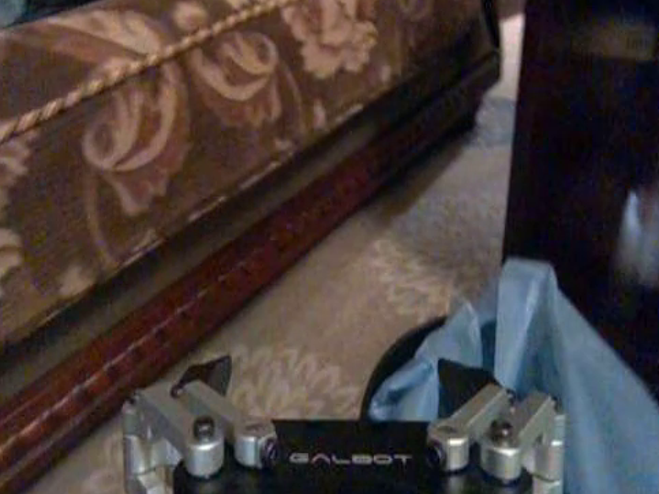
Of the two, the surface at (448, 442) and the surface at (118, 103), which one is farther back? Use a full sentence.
As for the surface at (448, 442) and the surface at (118, 103), the farther away is the surface at (118, 103).

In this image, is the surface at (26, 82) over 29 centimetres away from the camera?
Yes.

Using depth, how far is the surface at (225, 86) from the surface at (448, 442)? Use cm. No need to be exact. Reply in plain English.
Straight-line distance, the surface at (225, 86) to the surface at (448, 442): 53 centimetres.

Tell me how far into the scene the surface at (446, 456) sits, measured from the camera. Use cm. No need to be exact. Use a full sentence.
Along the camera's viewing axis, the surface at (446, 456) is 13 centimetres out.

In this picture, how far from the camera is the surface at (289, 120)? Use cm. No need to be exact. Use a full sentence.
The surface at (289, 120) has a depth from the camera of 67 centimetres.

